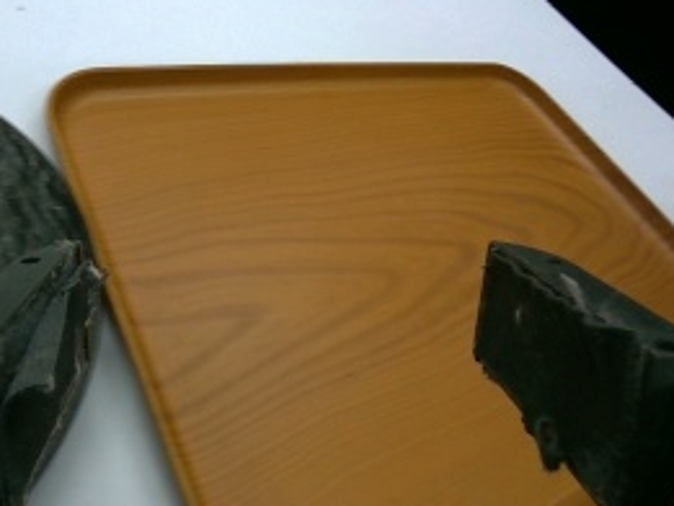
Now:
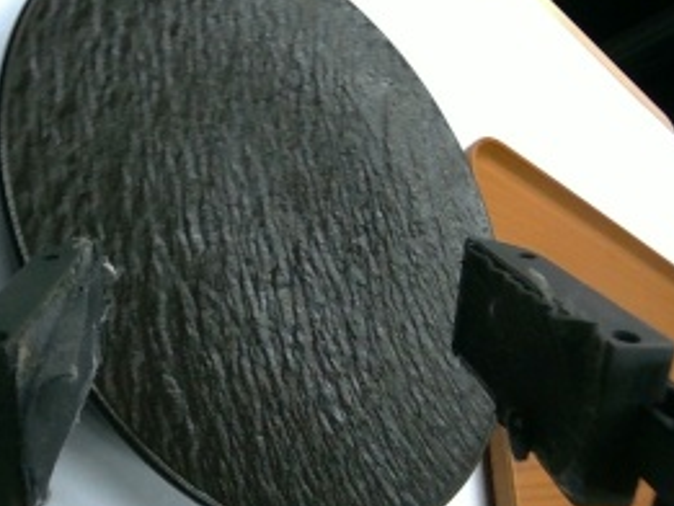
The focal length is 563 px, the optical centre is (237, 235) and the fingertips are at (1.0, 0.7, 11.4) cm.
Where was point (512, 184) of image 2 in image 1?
[152, 96]
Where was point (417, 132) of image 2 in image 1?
out of view
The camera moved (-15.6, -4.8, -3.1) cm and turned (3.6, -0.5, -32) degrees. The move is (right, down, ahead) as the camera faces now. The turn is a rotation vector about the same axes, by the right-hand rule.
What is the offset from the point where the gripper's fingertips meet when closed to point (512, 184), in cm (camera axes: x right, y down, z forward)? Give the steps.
Same point in image 1: (152, 96)
Lens distortion: small
Corrected for the turn = (152, 96) rotated by (-3.6, 0.5, 32) degrees = (234, 109)
Parallax in x = 234 − 512 = -278 px
Pixels from centre = 234 − 237 = -3 px
Depth = (focal length × move right − pixels from centre × move ahead) / parallax = (563 × (-15.6) − (-3) × (-3.1)) / (-278) = (-8782.8 − 9.3) / (-278) = -8792.1 / (-278) = 31.6 cm
Right of the camera = (x − centre x) × depth / focal length = (512 − 237) × 31.6 / 563 = 15.4 cm
Down from the camera = (y − centre y) × depth / focal length = (184 − 235) × 31.6 / 563 = -2.9 cm
Offset = (right, down, depth) − fingertips = (15.4, -2.9, 31.6) − (1.0, 0.7, 11.4) = (14.4, -3.6, 20.2) cm
Is that point where the fingertips would close? no
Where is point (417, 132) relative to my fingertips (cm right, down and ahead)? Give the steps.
Same point in image 1: out of view, so can't triangulate
Depth by eye ≈ 24.2 cm
Right of the camera = (x − centre x) × depth / focal length = (417 − 237) × 24.2 / 563 = 7.7 cm
Down from the camera = (y − centre y) × depth / focal length = (132 − 235) × 24.2 / 563 = -4.4 cm
Offset = (right, down, depth) − fingertips = (7.7, -4.4, 24.2) − (1.0, 0.7, 11.4) = (6.7, -5.1, 12.8) cm
Is that point where the fingertips would close? no
